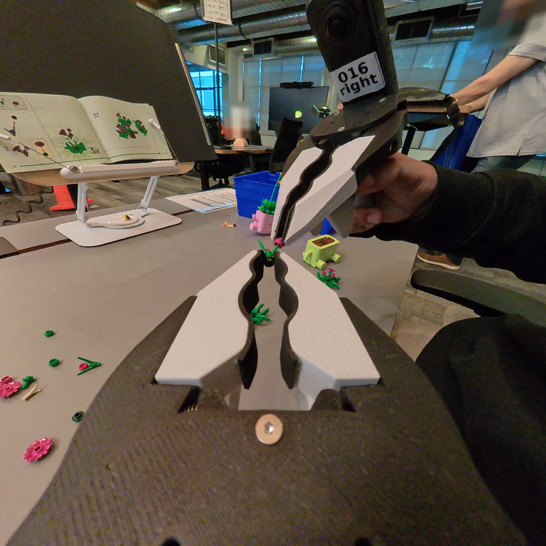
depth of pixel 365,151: 15.6 centimetres
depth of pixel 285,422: 5.2 centimetres
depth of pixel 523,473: 13.5 centimetres
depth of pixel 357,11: 15.0 centimetres
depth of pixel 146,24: 47.2 centimetres
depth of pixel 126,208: 65.4 centimetres
